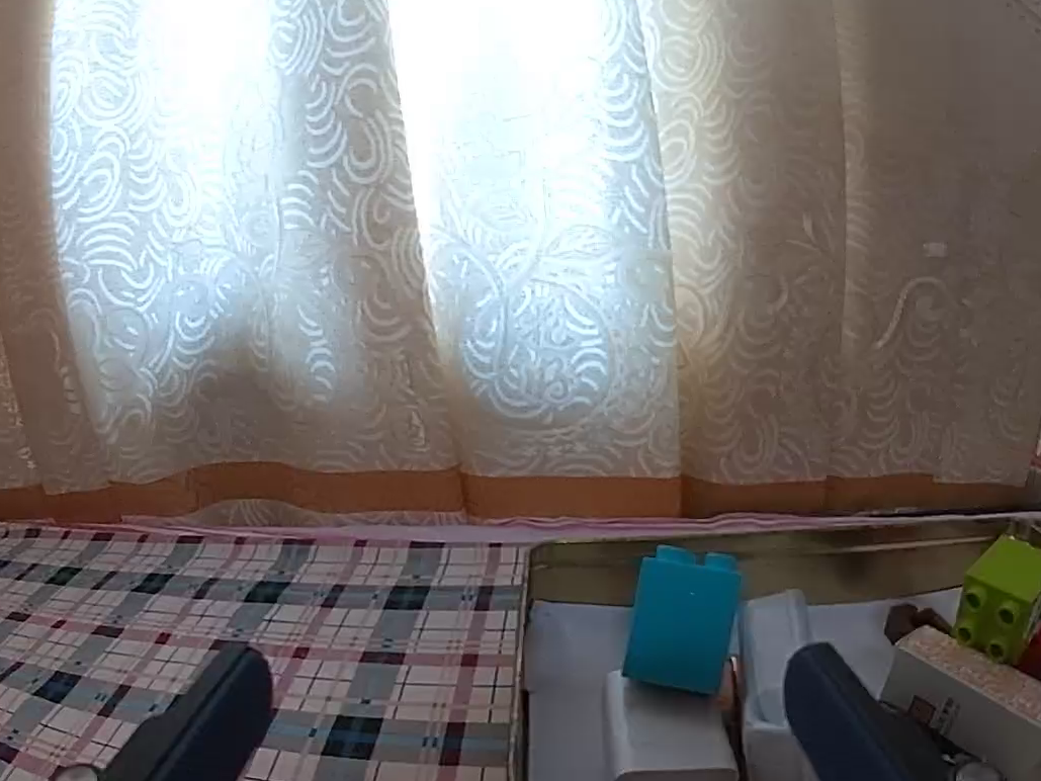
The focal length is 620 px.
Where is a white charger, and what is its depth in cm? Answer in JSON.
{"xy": [670, 751], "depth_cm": 16.3}
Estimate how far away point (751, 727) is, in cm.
15.8
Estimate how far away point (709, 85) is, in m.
0.312
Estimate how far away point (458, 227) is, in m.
0.340
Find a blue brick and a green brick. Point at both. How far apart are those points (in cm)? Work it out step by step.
Blue brick: pixel (686, 600), depth ≈ 17.9 cm
Green brick: pixel (1001, 604), depth ≈ 17.2 cm
Gap across the image ≈ 12.4 cm
Depth gap = 17.9 - 17.2 = 0.7 cm
Total distance = √(gap across the image² + depth gap²) = √(12.4² + 0.7²) = 12.4 cm
